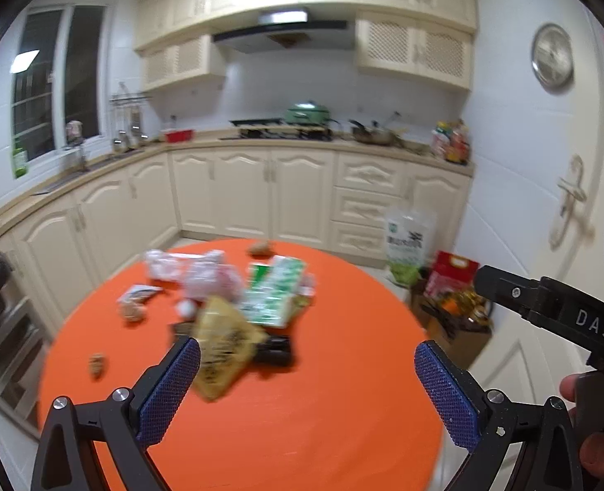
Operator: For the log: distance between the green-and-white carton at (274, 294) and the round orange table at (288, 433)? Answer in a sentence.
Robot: It comes to 0.21 m.
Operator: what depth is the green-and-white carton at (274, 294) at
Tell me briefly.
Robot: 0.40 m.
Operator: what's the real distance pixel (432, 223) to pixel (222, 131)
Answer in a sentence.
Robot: They're about 1.79 m apart.
